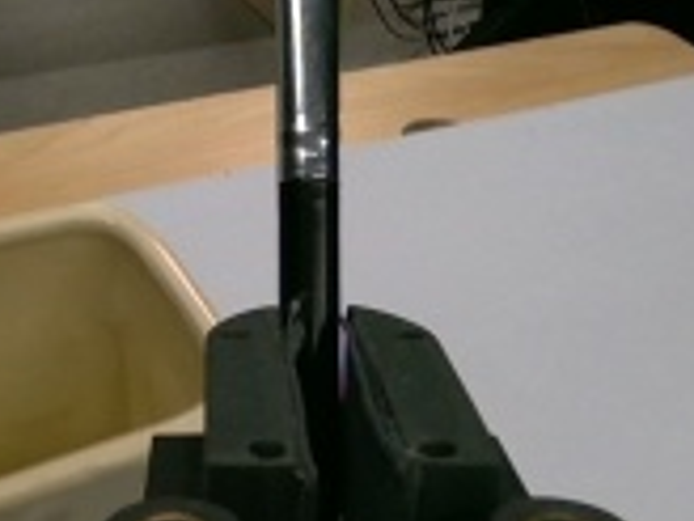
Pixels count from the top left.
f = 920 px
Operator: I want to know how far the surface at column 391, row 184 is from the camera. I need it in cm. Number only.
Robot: 44.6
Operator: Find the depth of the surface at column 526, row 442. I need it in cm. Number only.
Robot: 33.5
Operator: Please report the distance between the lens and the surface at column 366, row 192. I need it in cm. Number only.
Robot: 43.9
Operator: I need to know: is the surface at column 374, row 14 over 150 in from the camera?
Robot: No.
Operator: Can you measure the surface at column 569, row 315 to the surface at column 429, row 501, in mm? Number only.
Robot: 331
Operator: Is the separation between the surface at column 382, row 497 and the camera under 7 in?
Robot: Yes.
